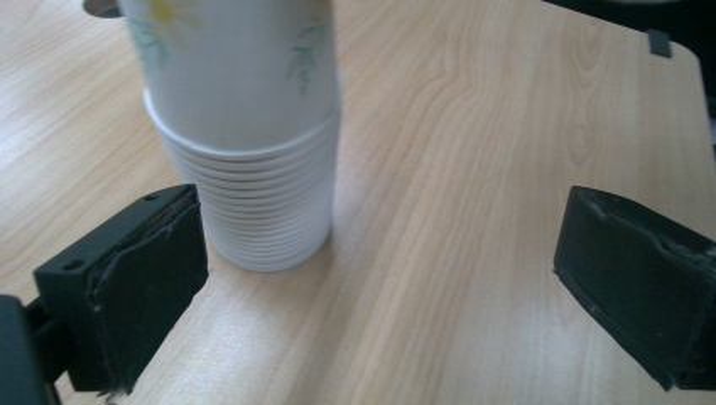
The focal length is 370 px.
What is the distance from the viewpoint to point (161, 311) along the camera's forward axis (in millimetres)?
74

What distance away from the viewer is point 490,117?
29.1cm

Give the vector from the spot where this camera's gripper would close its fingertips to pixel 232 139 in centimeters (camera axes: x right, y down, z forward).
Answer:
(-5.0, -2.8, 0.4)

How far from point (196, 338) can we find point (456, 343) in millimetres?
132

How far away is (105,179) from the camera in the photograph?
22.3 cm

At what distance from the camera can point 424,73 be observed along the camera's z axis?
0.31 metres

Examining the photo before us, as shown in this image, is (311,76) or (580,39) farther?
(580,39)

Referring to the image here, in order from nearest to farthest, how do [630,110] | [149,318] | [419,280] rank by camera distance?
[149,318], [419,280], [630,110]

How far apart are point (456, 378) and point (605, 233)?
0.437ft

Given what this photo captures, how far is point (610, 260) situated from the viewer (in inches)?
2.96

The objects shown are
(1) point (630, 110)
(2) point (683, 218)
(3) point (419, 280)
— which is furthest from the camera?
(1) point (630, 110)

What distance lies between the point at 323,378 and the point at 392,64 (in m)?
0.25

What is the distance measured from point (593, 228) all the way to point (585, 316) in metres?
0.16

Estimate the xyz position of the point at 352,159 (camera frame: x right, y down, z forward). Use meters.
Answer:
(-0.004, -0.030, 0.252)

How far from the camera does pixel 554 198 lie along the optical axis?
0.826 ft

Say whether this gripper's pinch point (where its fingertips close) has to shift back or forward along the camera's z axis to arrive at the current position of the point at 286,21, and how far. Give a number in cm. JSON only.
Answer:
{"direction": "back", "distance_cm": 1.8}

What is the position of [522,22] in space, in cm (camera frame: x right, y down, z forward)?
(17.1, -18.7, 37.8)

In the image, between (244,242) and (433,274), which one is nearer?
(244,242)

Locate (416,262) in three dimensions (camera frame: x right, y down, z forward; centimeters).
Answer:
(3.4, 3.5, 21.4)

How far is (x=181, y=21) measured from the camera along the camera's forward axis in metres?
0.09

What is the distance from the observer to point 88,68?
274 mm

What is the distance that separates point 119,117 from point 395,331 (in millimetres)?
232

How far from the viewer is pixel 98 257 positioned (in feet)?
0.20

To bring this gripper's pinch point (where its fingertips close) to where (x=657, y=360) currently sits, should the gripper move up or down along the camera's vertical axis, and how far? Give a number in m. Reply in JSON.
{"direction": "down", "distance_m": 0.022}

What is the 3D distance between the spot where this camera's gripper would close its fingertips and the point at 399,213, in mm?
119

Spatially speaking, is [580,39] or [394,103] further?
[580,39]

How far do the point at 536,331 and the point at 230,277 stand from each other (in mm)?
169
